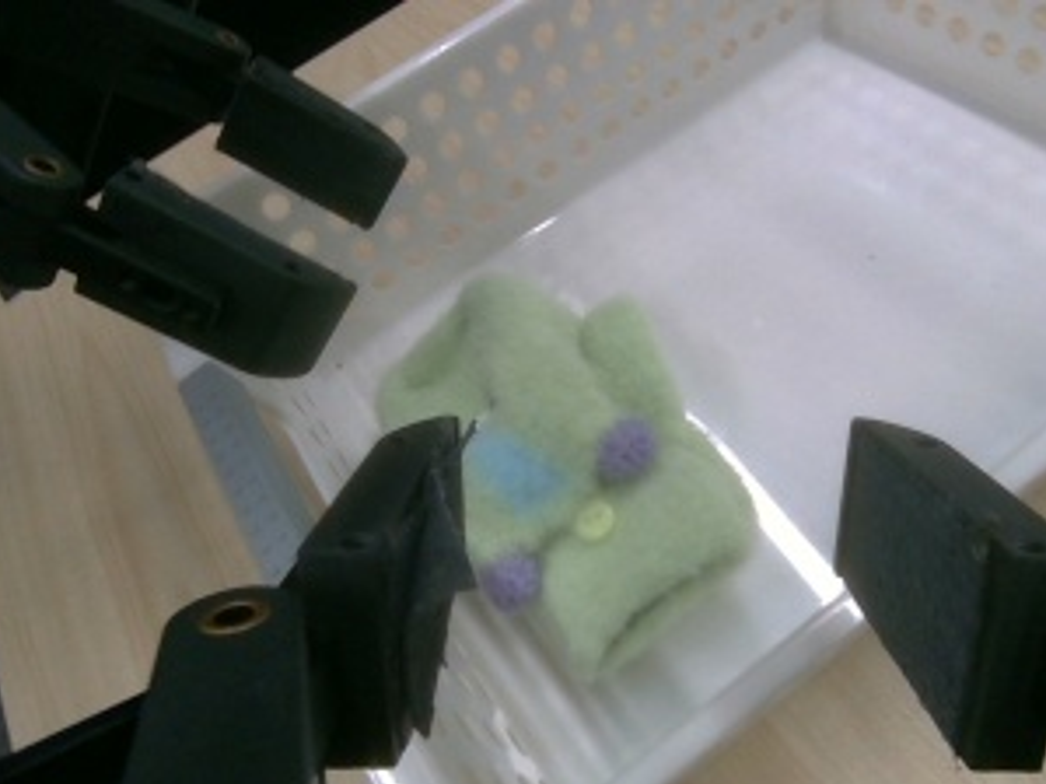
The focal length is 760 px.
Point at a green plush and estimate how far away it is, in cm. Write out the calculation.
Position in the image: (606, 498)
Edge pixels: (467, 292), (667, 624)
Span in pixels = √((667 − 467)² + (624 − 292)²) = 388 px
Physical span ≈ 10.7 cm
Depth = focal length × physical span ÷ span in pixels = 760 × 10.7 ÷ 388 = 21.0 cm
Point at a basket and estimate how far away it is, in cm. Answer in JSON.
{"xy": [935, 204], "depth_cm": 26.8}
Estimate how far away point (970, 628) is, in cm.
7.3
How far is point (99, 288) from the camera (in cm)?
12.7
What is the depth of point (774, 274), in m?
0.27
